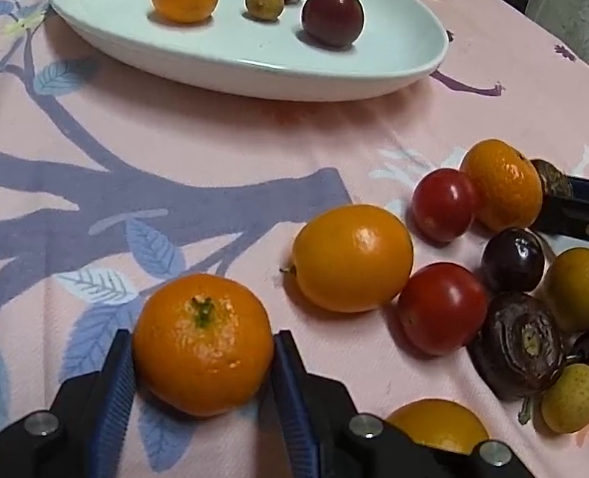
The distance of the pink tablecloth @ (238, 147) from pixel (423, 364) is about 11.6 cm.
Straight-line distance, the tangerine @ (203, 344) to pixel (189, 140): 10.8 cm.
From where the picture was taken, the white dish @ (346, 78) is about 17.9 cm away.
